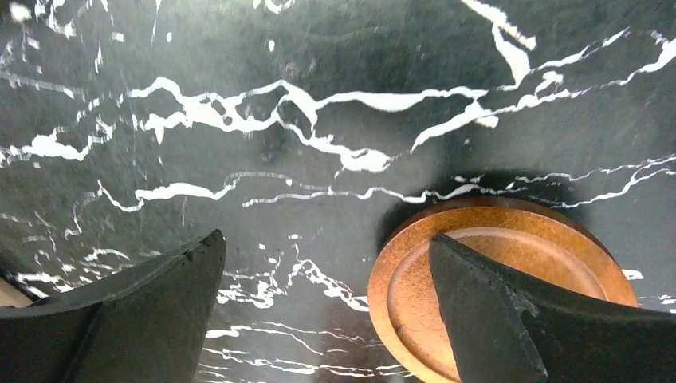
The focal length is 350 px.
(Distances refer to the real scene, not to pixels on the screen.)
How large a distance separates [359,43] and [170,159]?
10.6 centimetres

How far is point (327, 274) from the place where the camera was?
20.2cm

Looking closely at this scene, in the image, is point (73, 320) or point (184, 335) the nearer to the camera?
point (73, 320)

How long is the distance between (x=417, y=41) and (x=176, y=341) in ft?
0.40

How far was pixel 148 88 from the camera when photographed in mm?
143

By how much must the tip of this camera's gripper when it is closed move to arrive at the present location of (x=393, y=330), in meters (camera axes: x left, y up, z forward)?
(-0.035, -0.055, 0.034)

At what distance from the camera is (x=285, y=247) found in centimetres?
19.3

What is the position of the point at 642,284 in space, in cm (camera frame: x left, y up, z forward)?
(-14.7, -4.2, 16.0)

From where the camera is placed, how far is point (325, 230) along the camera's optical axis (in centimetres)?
17.8

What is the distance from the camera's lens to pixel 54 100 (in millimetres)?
156

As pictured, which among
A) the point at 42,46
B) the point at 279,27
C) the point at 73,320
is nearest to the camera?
the point at 73,320

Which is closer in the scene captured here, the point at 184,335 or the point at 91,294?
the point at 91,294

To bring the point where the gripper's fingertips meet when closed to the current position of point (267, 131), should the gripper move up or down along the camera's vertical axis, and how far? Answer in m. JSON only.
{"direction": "up", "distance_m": 0.045}

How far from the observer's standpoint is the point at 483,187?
0.14 m

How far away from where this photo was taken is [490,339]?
0.305 feet

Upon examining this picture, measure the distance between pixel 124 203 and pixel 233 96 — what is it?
0.11 meters

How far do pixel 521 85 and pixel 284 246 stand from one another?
0.444 ft

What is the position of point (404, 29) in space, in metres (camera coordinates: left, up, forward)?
(-0.024, 0.053, 0.111)

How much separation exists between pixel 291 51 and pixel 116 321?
0.320 feet

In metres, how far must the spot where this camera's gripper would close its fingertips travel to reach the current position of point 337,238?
0.03

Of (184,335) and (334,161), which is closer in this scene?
(184,335)

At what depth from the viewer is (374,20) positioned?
0.11 metres

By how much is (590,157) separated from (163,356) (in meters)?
0.16

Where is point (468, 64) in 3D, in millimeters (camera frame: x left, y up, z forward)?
(-45, 43, 114)

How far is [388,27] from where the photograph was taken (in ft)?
0.36

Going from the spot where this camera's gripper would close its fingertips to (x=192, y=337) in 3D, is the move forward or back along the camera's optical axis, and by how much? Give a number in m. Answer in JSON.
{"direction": "back", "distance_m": 0.035}

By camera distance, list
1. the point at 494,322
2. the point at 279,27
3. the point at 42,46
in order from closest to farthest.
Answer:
the point at 494,322 → the point at 279,27 → the point at 42,46
